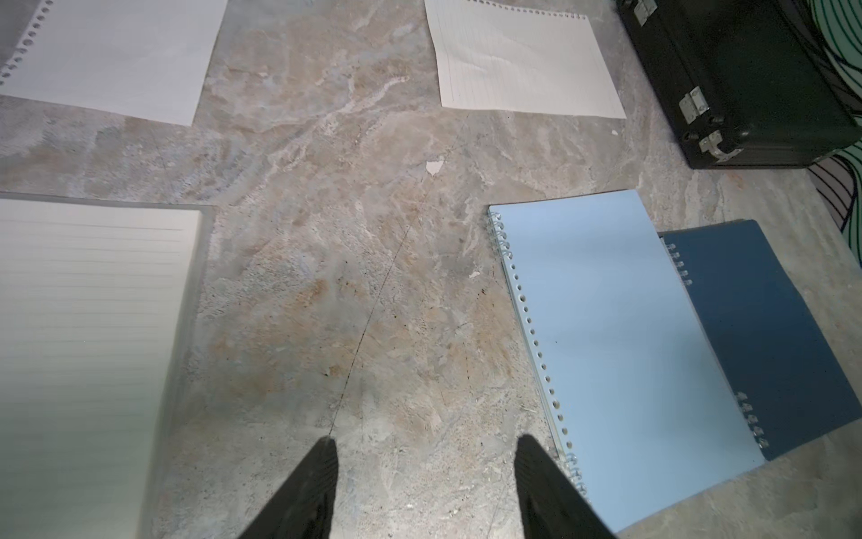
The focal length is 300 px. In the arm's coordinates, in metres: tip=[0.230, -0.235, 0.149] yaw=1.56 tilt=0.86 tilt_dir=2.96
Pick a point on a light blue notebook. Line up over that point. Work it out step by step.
Light blue notebook: pixel (651, 429)
Going straight down, the gripper lands at: (388, 418)
Gap right in the image ~ 0.227 m
Gap up in the image ~ -0.011 m
Image right, in the arm's axes = (cos(yaw), sin(yaw)) = (cos(1.56), sin(1.56)) = (0.011, 1.000)
Image up, in the arm's axes = (-sin(yaw), cos(yaw)) = (-1.000, 0.011)
Move = gap right * image right + gap up * image up = 0.227 * (0.011, 1.000) + (-0.011) * (-1.000, 0.011) = (0.013, 0.227) m
Goal = tip + move = (0.230, -0.235) + (0.013, 0.227) = (0.243, -0.008) m
Length of the move = sqrt(0.013**2 + 0.227**2) = 0.227 m
Lined up to begin with (within 0.02 m)? 0.227 >= 0.02, so no
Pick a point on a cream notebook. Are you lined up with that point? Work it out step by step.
Cream notebook: pixel (94, 264)
Going straight down, the gripper lands at: (388, 418)
Gap right in the image ~ -0.218 m
Gap up in the image ~ 0.098 m
Image right, in the arm's axes = (cos(yaw), sin(yaw)) = (cos(1.56), sin(1.56)) = (0.011, 1.000)
Image up, in the arm's axes = (-sin(yaw), cos(yaw)) = (-1.000, 0.011)
Move = gap right * image right + gap up * image up = -0.218 * (0.011, 1.000) + 0.098 * (-1.000, 0.011) = (-0.100, -0.217) m
Goal = tip + move = (0.230, -0.235) + (-0.100, -0.217) = (0.130, -0.452) m
Length of the move = sqrt((-0.100)**2 + (-0.217)**2) = 0.239 m
Lined up (within 0.02 m)? 0.239 >= 0.02, so no
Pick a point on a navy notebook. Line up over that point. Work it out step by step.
Navy notebook: pixel (782, 405)
Going straight down, the gripper lands at: (388, 418)
Gap right in the image ~ 0.377 m
Gap up in the image ~ 0.007 m
Image right, in the arm's axes = (cos(yaw), sin(yaw)) = (cos(1.56), sin(1.56)) = (0.011, 1.000)
Image up, in the arm's axes = (-sin(yaw), cos(yaw)) = (-1.000, 0.011)
Move = gap right * image right + gap up * image up = 0.377 * (0.011, 1.000) + 0.007 * (-1.000, 0.011) = (-0.003, 0.377) m
Goal = tip + move = (0.230, -0.235) + (-0.003, 0.377) = (0.227, 0.142) m
Length of the move = sqrt((-0.003)**2 + 0.377**2) = 0.377 m
Lined up to begin with (within 0.02 m)? 0.377 >= 0.02, so no
